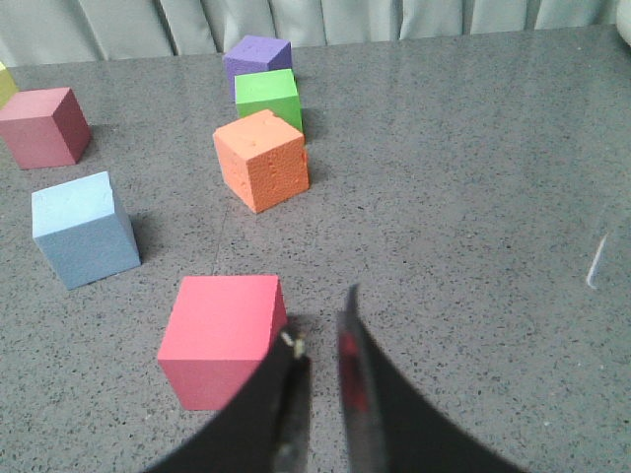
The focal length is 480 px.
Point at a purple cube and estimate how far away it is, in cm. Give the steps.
Location: (257, 53)
Edges: (227, 73), (288, 41)
Span in pixels = √((288 − 227)² + (73 − 41)²) = 69 px
Real span ≈ 8.0 cm
Depth = focal length × real span / span in pixels = 480 × 8.0 / 69 = 55.7 cm
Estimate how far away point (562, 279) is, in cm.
36.0
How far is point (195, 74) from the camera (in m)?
0.66
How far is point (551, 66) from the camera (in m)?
0.60
